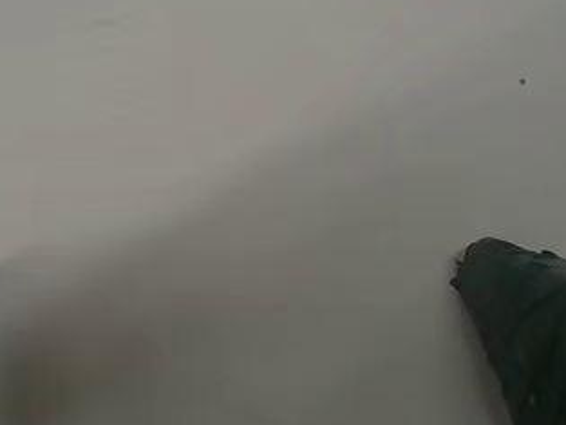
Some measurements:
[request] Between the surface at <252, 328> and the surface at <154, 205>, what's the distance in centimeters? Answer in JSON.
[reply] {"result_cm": 2.5}
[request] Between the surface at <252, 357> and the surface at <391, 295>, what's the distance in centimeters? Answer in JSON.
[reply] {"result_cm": 2.3}
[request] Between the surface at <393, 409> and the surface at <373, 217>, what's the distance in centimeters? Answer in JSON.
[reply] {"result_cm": 2.9}
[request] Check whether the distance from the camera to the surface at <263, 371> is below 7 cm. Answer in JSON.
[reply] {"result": false}
